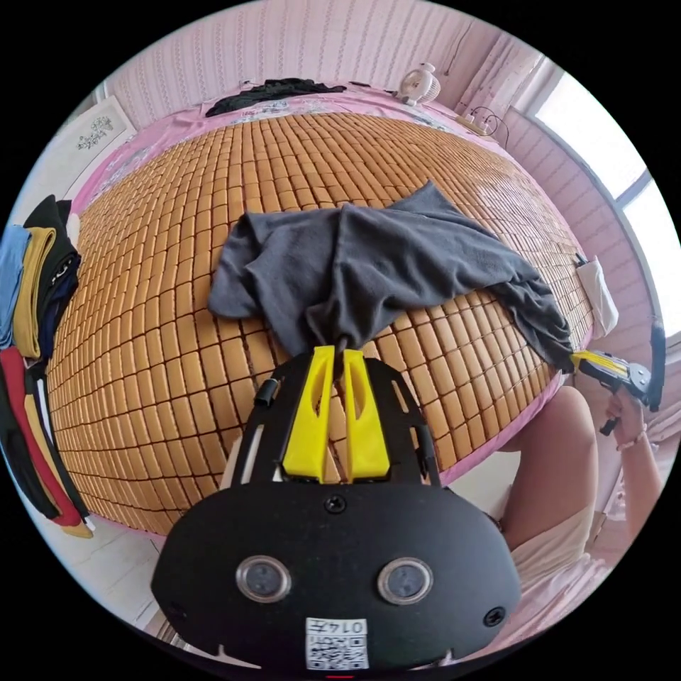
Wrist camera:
the spot at pixel (488, 272) depth (from camera): 25 centimeters
the spot at pixel (191, 418) z distance from camera: 17 centimeters
the spot at pixel (217, 302) z distance from camera: 19 centimeters
camera distance the spot at pixel (511, 363) minus the spot at pixel (311, 505): 19 centimeters
range to the spot at pixel (477, 212): 32 centimeters
the spot at pixel (406, 339) depth estimate: 22 centimeters
